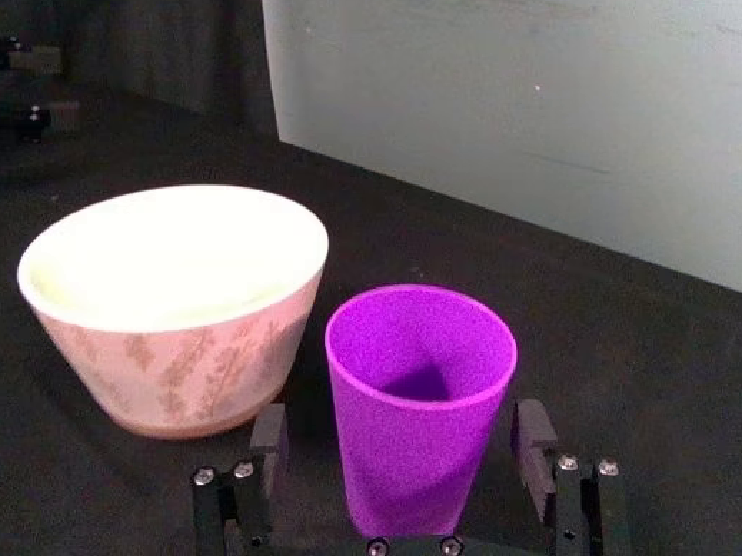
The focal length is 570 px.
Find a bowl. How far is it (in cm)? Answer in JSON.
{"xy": [172, 295], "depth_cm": 31.6}
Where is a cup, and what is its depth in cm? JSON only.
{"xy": [421, 356], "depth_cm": 22.7}
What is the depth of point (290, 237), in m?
0.297
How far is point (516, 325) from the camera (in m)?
0.339
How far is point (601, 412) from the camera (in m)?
0.277
